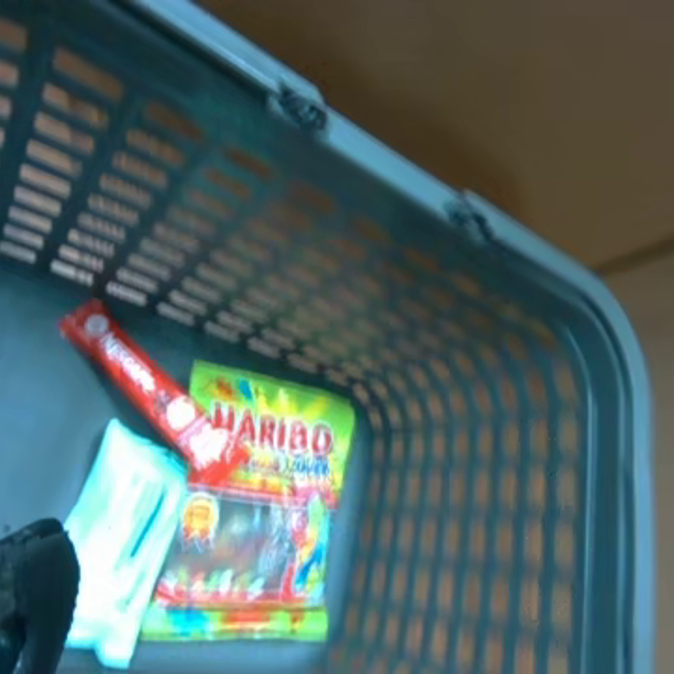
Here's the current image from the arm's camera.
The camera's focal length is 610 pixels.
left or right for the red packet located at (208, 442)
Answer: It's left for the red packet located at (208, 442).
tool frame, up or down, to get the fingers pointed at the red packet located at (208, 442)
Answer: In gripper coordinates, pointing straight at the red packet located at (208, 442) requires the gripper to move down.
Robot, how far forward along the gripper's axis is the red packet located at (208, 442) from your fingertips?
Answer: 28.4 cm from the fingertips.
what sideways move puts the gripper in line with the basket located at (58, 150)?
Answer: 16.2 cm left to line up with the basket located at (58, 150).
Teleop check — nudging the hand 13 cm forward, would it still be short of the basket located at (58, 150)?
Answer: yep
